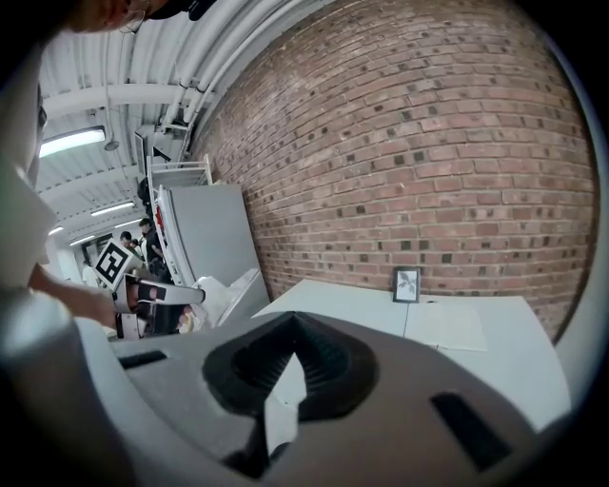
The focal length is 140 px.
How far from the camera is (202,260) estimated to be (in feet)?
2.576

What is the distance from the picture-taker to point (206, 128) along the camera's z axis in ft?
4.014

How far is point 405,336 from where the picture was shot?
1.172 feet

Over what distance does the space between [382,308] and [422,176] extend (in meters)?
0.552

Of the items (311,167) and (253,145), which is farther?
(253,145)

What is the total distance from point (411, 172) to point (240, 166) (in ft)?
3.733

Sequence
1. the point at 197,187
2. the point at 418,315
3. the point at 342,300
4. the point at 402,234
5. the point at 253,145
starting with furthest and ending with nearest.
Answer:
the point at 253,145, the point at 197,187, the point at 342,300, the point at 402,234, the point at 418,315

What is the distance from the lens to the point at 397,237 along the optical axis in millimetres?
548

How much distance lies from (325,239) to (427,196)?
51.1 cm

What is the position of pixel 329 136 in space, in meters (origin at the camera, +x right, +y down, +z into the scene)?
(0.145, -0.507, 0.583)

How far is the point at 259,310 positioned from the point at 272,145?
1214mm

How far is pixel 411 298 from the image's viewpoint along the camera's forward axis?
1.607ft

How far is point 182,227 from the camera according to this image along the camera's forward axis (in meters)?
0.692

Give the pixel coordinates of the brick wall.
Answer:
[427, 142]

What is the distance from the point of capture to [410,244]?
1.706ft

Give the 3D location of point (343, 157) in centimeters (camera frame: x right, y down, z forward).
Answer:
(20.0, -39.3, 58.4)

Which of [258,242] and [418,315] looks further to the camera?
[258,242]

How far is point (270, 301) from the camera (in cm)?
131.1
